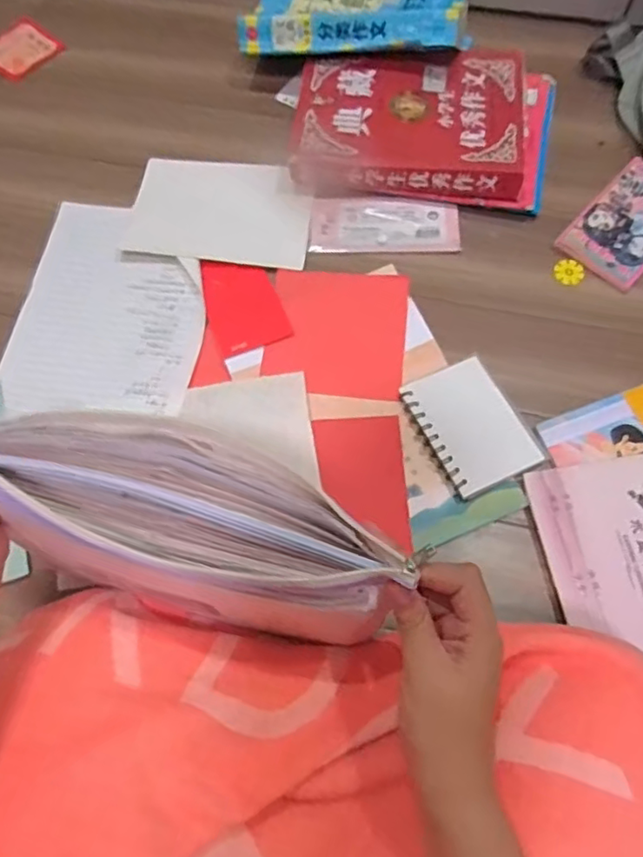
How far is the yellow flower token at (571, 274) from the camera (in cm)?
66.2
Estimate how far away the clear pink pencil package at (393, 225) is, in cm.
69.2
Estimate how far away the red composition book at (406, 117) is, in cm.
71.8
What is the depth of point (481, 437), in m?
0.58
